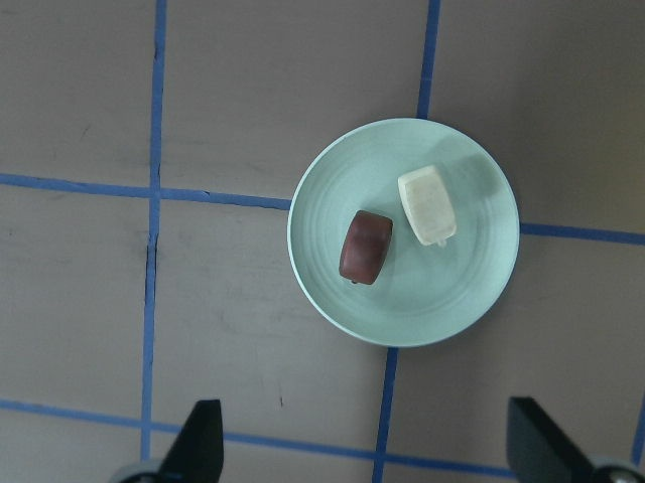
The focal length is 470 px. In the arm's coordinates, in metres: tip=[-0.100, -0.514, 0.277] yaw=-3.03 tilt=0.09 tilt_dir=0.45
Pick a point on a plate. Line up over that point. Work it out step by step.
Plate: at (430, 291)
Going straight down, the gripper lands at: (365, 271)
Error right in the image ≈ 0.060 m
Error up in the image ≈ -0.026 m
Image right, in the arm's axes = (cos(yaw), sin(yaw)) = (cos(-3.03), sin(-3.03)) = (-0.994, -0.111)
Image up, in the arm's axes = (-sin(yaw), cos(yaw)) = (0.111, -0.994)
Move = error right * image right + error up * image up = 0.060 * (-0.994, -0.111) + (-0.026) * (0.111, -0.994) = (-0.063, 0.019) m
Target = tip + move = (-0.100, -0.514) + (-0.063, 0.019) = (-0.163, -0.495) m
Distance to move = sqrt((-0.063)^2 + 0.019^2) = 0.066 m
Already lined up (within 0.02 m)? 0.066 >= 0.02, so no
